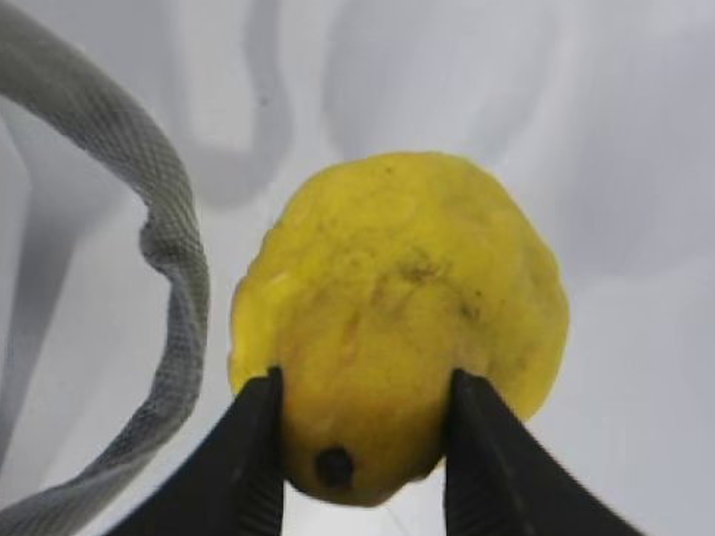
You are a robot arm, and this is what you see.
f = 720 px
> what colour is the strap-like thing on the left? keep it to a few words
grey
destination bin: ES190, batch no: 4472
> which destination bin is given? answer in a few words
ES190
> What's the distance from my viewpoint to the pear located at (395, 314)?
around 11.3 cm
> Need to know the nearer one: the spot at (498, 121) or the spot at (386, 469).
the spot at (386, 469)
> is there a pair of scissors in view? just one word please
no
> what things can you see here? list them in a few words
yellow fruit-like object, fabric strap, dark gripper fingers
